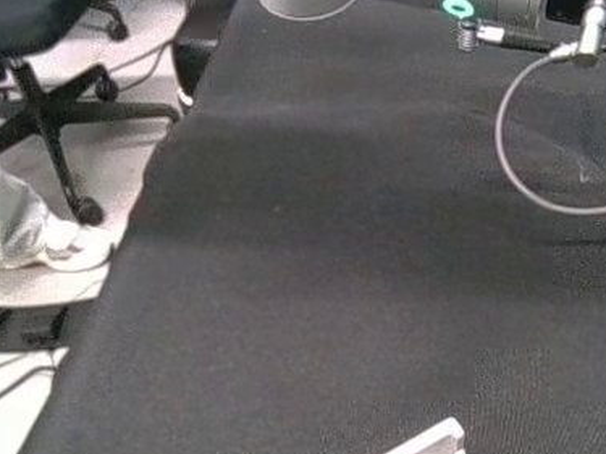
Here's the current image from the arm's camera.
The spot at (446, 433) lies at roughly 190 millimeters from the camera.
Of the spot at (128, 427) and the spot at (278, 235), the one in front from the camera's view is the spot at (128, 427).
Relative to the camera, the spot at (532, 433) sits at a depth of 229 millimeters.
